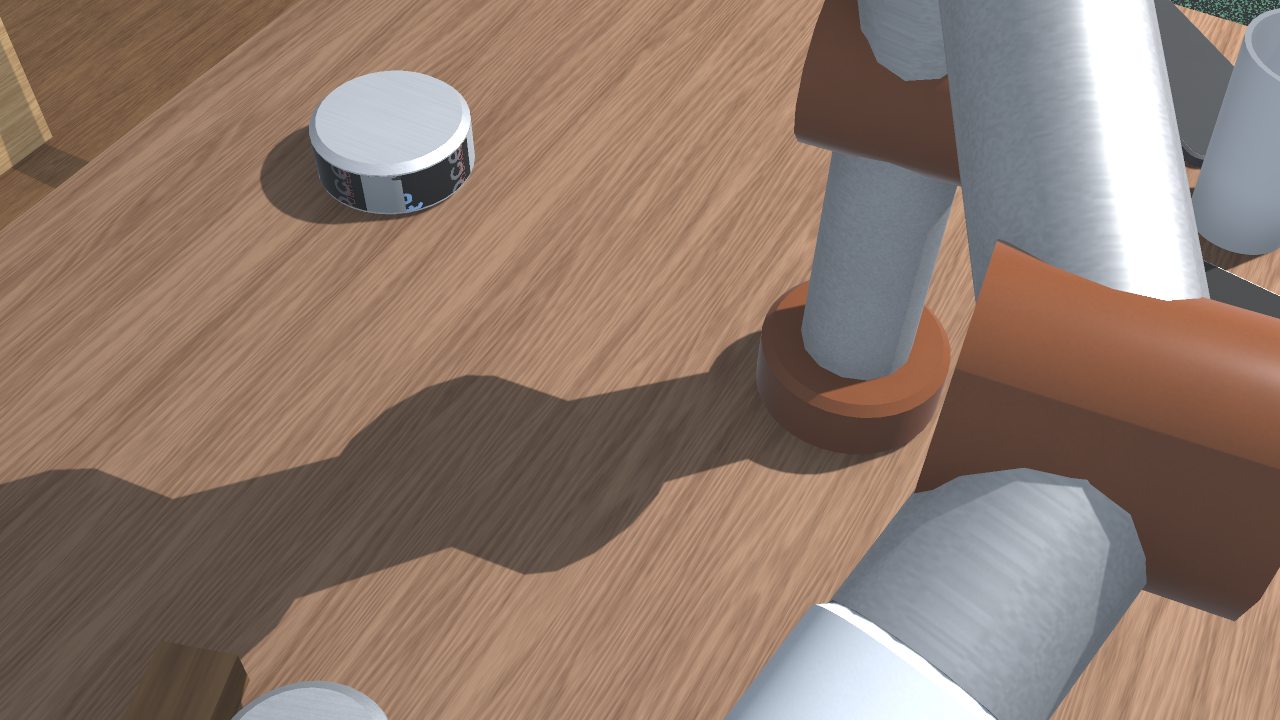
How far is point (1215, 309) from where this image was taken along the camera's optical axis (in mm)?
267

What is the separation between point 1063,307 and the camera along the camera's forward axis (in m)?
0.262

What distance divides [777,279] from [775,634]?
0.200m

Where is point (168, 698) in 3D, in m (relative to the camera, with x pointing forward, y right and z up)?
(0.470, -0.176, -0.126)

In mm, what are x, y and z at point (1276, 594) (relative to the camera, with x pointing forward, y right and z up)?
(531, 268, -99)

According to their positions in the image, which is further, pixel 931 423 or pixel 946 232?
pixel 946 232

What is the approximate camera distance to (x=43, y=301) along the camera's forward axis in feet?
2.049

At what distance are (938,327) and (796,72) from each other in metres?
0.239

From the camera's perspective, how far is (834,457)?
0.572 m

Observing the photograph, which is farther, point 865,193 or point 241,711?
point 865,193

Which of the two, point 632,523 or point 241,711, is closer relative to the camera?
point 241,711

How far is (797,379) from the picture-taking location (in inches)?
21.89

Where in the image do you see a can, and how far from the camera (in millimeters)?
(392, 142), 653 millimeters

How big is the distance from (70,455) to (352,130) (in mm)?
215

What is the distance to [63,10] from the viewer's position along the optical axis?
2.205 meters

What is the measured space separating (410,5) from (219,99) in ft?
0.449

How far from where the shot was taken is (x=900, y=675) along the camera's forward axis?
0.245m

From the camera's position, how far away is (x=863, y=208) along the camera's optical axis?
484 millimetres
